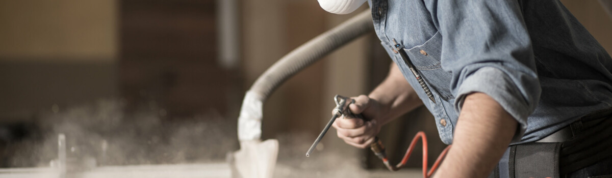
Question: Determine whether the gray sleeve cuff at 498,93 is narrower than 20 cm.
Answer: yep

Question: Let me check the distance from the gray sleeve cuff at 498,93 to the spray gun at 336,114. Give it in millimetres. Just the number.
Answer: 521

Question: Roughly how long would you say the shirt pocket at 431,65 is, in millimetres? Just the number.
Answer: 145

